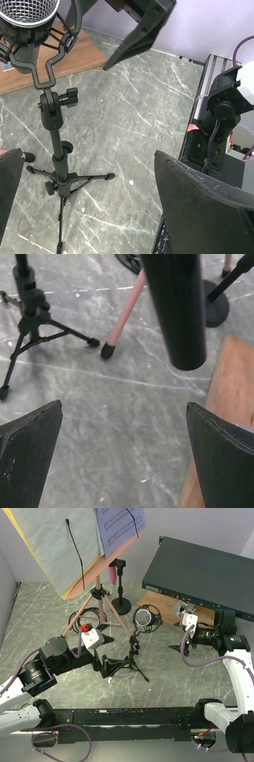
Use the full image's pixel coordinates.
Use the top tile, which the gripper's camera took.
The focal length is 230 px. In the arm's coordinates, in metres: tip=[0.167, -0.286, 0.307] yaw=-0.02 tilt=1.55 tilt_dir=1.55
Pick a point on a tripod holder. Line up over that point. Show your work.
Tripod holder: at (57, 159)
Going straight down, the gripper lands at: (85, 245)
Gap right in the picture ≈ -0.039 m
Gap up in the picture ≈ 0.067 m
Picture right, in the arm's axes = (cos(yaw), sin(yaw)) = (cos(-0.02), sin(-0.02)) = (1.000, -0.020)
Picture up, in the arm's axes = (-sin(yaw), cos(yaw)) = (0.020, 1.000)
Move = gap right × picture right + gap up × picture up = -0.039 × (1.000, -0.020) + 0.067 × (0.020, 1.000) = (-0.038, 0.068) m
Target = tip + move = (0.167, -0.286) + (-0.038, 0.068) = (0.129, -0.218) m
Distance to move = √((-0.038)² + 0.068²) = 0.078 m
Lined up already (within 0.02 m)? 0.078 ≥ 0.02, so no
